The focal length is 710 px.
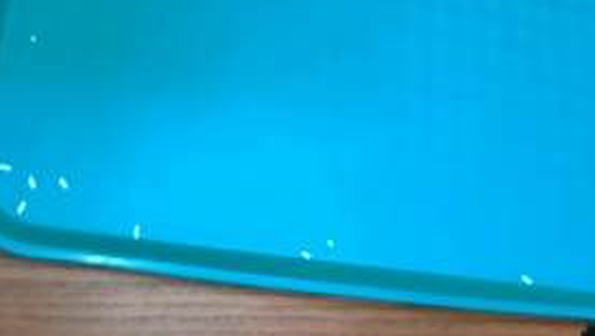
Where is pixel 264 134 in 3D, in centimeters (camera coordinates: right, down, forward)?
(-1.7, -1.8, 36.5)

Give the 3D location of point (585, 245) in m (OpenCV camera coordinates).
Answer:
(0.159, 0.042, 0.413)

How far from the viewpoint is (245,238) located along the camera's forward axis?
0.351m

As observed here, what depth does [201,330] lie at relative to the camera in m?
0.339

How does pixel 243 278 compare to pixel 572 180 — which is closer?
pixel 243 278

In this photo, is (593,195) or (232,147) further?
(593,195)

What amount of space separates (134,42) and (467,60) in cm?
19.1

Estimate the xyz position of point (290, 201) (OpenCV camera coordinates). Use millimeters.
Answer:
(-4, 16, 362)

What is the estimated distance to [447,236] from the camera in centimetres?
38.7

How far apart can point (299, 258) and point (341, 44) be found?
11.9 cm

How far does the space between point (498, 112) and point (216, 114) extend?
164 mm

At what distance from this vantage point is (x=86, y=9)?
1.135 ft

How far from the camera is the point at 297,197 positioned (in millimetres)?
364

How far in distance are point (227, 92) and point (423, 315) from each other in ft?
0.497

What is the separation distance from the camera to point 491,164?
40.4 centimetres

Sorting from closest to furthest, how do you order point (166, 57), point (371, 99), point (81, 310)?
point (81, 310)
point (166, 57)
point (371, 99)

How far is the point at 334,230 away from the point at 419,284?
0.050 m

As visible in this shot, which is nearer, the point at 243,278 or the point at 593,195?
the point at 243,278

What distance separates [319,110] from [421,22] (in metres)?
0.086

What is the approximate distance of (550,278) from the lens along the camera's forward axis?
402mm

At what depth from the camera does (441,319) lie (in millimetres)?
379

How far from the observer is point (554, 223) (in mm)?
410

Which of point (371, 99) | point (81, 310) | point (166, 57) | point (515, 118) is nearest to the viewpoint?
point (81, 310)
